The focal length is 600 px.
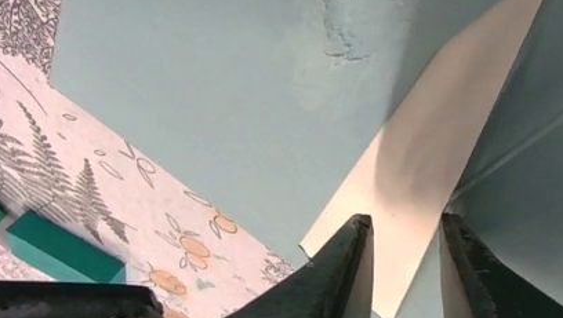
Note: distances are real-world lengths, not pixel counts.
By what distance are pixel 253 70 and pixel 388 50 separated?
1.57 inches

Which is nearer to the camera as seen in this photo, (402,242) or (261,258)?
(402,242)

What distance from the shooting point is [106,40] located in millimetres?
176

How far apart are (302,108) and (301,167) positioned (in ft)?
0.074

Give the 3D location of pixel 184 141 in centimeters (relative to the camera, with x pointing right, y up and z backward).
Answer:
(-2.8, 0.5, -19.0)

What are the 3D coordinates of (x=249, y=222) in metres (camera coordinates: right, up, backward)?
(-0.010, -0.021, -0.204)

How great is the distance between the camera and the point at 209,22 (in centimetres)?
14.9

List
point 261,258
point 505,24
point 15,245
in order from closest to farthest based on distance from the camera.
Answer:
point 505,24, point 261,258, point 15,245

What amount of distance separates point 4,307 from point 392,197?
99 millimetres

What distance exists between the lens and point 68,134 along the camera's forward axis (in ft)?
0.738

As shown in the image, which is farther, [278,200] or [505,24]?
[278,200]

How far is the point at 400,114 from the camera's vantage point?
137mm

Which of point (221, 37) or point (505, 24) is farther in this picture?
point (221, 37)

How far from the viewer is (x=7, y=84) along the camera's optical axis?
222mm

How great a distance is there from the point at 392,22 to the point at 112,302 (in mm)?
73

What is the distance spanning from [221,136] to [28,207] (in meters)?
0.146

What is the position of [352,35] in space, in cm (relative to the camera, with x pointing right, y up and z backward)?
(1.6, 2.7, -12.9)

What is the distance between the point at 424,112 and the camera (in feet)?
0.431

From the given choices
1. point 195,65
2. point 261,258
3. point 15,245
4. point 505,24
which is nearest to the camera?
point 505,24

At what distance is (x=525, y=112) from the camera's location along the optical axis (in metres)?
0.117

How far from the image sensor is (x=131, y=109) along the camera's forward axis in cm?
19.3

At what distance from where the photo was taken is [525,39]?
4.21 inches

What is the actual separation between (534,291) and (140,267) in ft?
0.708
